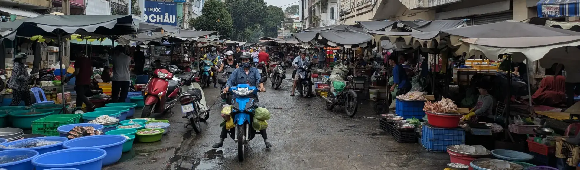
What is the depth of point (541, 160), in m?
5.270
